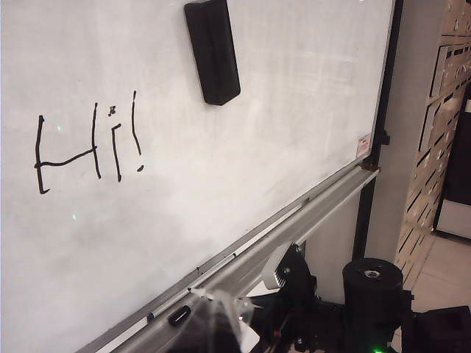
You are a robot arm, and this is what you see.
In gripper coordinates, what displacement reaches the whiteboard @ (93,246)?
It's 159 millimeters to the left, 172 millimeters down and 226 millimeters forward.
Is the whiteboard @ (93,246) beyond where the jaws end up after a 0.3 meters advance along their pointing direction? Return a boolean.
false
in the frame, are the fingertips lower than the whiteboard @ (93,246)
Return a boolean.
True.
